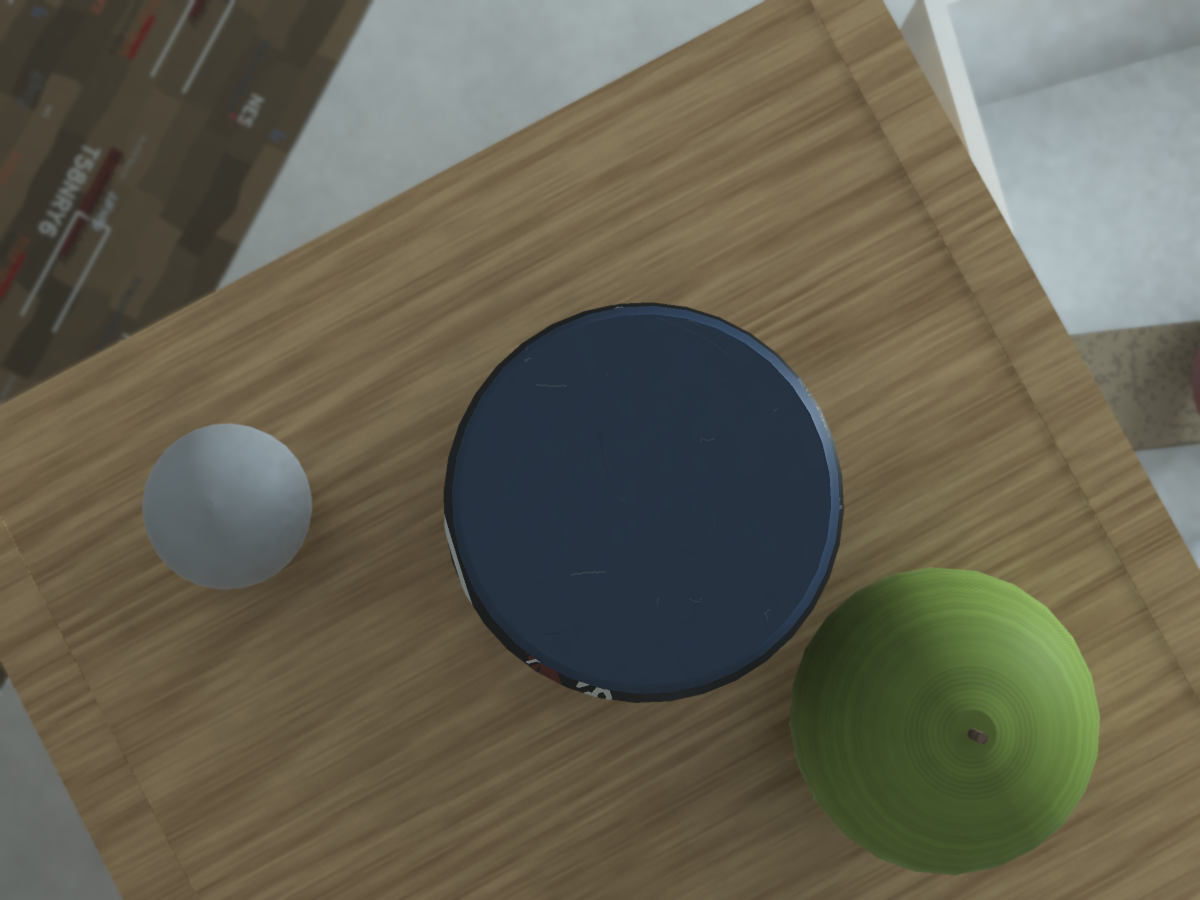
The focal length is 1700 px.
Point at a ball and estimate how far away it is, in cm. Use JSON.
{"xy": [227, 506], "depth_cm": 41.8}
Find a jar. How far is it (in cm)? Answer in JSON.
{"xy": [643, 502], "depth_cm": 34.5}
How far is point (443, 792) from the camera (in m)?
0.456
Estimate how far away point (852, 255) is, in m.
0.465
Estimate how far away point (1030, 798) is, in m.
0.392
